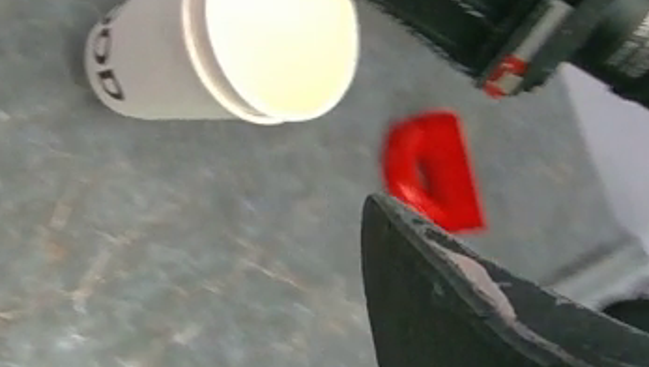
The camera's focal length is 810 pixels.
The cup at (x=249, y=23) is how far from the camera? That's 0.345 m.
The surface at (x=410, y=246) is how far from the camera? That's 0.118 m.
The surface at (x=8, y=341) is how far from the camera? That's 0.387 m.
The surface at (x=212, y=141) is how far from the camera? That's 0.513 m.
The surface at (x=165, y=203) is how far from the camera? That's 0.475 m.
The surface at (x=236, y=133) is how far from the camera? That's 0.530 m.
